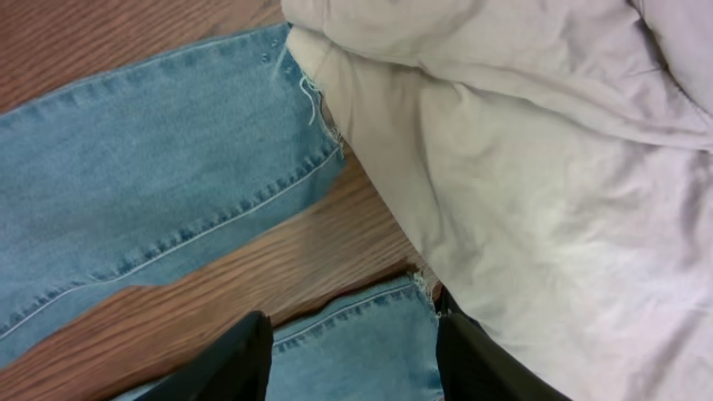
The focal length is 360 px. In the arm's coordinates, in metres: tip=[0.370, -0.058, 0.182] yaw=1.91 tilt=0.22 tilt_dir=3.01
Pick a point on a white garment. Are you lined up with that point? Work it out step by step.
White garment: at (524, 126)
Where the gripper would land: (329, 187)
Offset right in the picture ≈ 0.133 m
Offset up in the picture ≈ 0.049 m
Picture right, in the arm's axes = (cos(yaw), sin(yaw)) = (cos(1.91), sin(1.91)) = (-0.333, 0.943)
Picture up, in the arm's axes = (-sin(yaw), cos(yaw)) = (-0.943, -0.333)
Move = offset right × picture right + offset up × picture up = 0.133 × (-0.333, 0.943) + 0.049 × (-0.943, -0.333) = (-0.090, 0.109) m
Target = tip + move = (0.370, -0.058) + (-0.090, 0.109) = (0.280, 0.051) m
Length of the move = √((-0.090)² + 0.109²) = 0.141 m
Lined up (within 0.02 m)? 0.141 ≥ 0.02, so no
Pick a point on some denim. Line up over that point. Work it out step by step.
Denim: at (164, 157)
Where the gripper would land: (329, 187)
Offset right in the picture ≈ -0.121 m
Offset up in the picture ≈ 0.025 m
Picture right, in the arm's axes = (cos(yaw), sin(yaw)) = (cos(1.91), sin(1.91)) = (-0.333, 0.943)
Picture up, in the arm's axes = (-sin(yaw), cos(yaw)) = (-0.943, -0.333)
Move = offset right × picture right + offset up × picture up = -0.121 × (-0.333, 0.943) + 0.025 × (-0.943, -0.333) = (0.017, -0.122) m
Target = tip + move = (0.370, -0.058) + (0.017, -0.122) = (0.387, -0.180) m
Length of the move = √(0.017² + (-0.122)²) = 0.123 m
Lined up to begin with (within 0.02 m)? 0.123 ≥ 0.02, so no
